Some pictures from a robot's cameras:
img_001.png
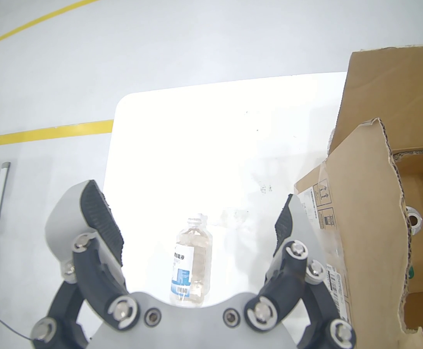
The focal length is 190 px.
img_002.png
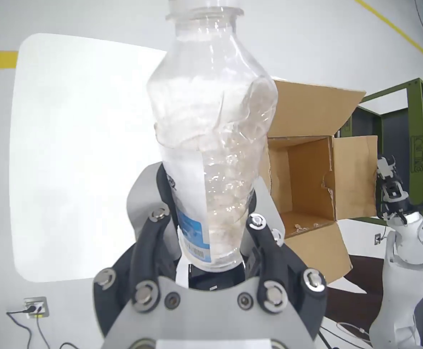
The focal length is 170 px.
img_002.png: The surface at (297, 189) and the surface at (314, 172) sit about 2.9 inches from each other.
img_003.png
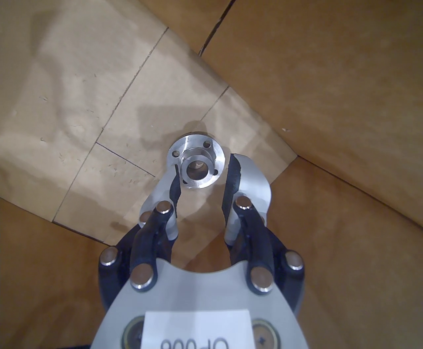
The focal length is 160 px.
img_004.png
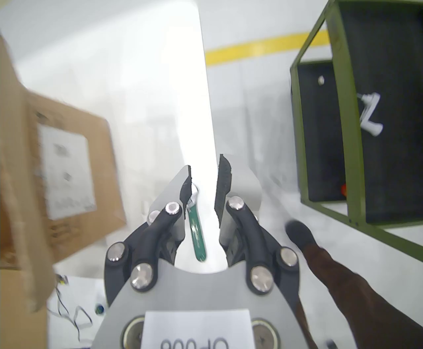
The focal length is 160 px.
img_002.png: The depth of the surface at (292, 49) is 56.2 inches.
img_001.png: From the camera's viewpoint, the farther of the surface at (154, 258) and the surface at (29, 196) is the surface at (29, 196).
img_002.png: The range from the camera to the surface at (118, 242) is 16.6 inches.
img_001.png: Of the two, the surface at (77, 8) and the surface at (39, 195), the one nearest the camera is the surface at (39, 195).
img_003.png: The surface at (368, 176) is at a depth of 3.2 inches.
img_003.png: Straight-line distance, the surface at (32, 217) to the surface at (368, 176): 11.3 inches.
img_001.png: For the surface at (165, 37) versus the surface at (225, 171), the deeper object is the surface at (165, 37).
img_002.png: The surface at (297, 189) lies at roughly 20.5 inches from the camera.
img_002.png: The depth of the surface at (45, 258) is 14.4 inches.
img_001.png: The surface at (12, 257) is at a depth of 42.8 inches.
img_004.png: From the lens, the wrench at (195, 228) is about 11.9 inches away.
